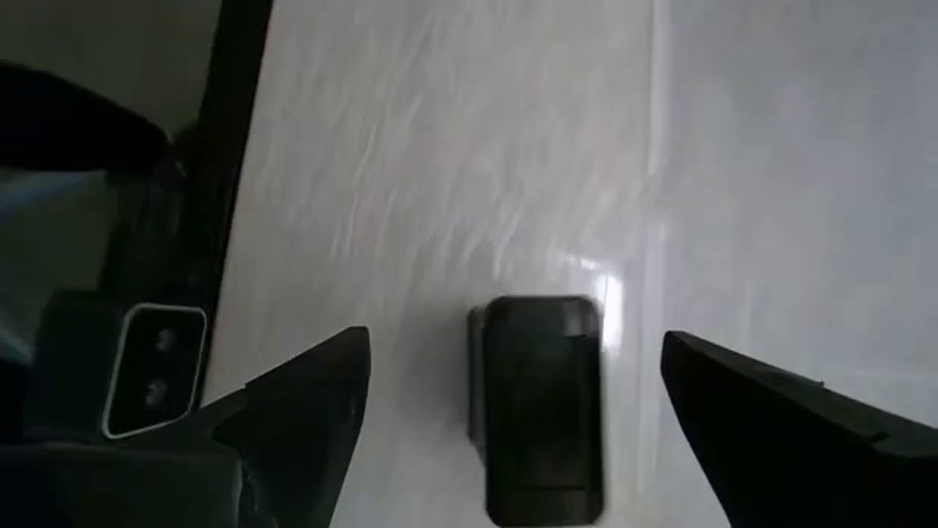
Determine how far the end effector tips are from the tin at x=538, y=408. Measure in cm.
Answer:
1.9 cm.
